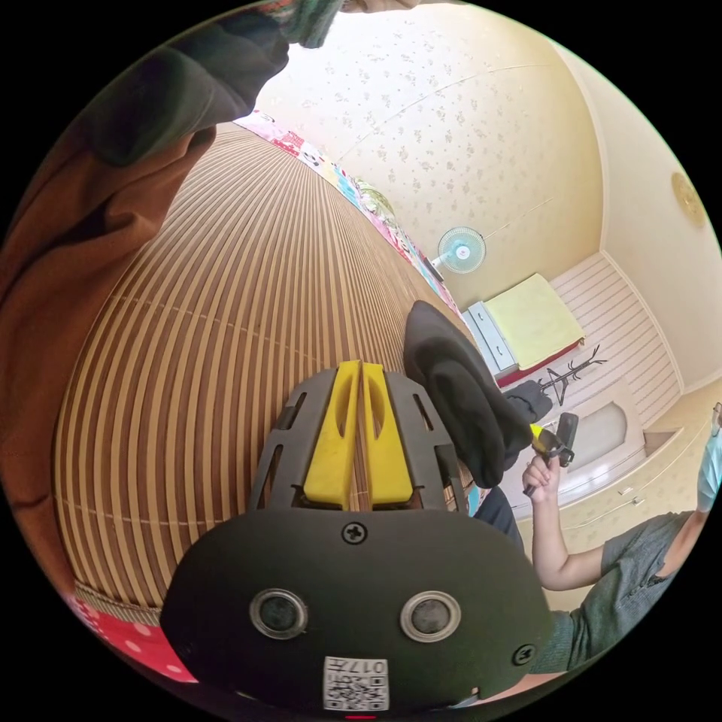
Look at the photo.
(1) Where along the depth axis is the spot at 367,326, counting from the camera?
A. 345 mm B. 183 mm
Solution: A
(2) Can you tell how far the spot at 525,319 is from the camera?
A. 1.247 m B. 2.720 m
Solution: B
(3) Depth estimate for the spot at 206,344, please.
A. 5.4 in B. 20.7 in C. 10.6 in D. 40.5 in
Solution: A
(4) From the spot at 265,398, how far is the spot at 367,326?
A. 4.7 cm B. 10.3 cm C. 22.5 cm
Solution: C
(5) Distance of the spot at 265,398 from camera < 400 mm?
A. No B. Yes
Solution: B
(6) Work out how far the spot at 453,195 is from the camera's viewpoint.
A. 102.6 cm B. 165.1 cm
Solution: B
